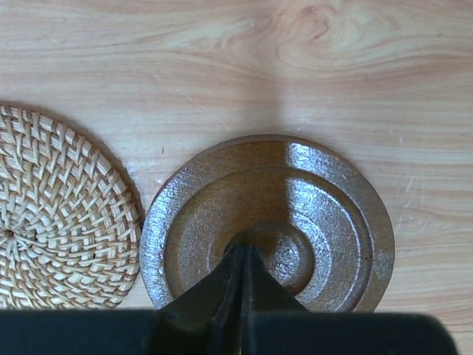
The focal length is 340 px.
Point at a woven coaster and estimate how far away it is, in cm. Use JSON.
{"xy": [60, 220], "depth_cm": 14.4}
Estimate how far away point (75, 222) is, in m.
0.14
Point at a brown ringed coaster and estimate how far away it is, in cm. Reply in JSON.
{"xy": [280, 193], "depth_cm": 14.1}
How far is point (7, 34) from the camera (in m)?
0.12
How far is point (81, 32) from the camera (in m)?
0.12
